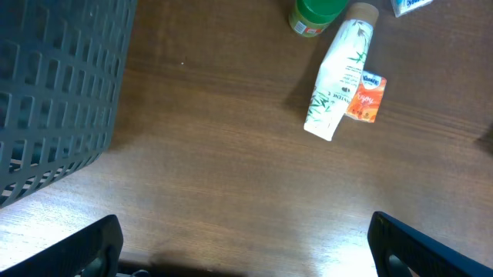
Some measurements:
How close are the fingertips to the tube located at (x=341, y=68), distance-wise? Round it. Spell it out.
fourteen inches
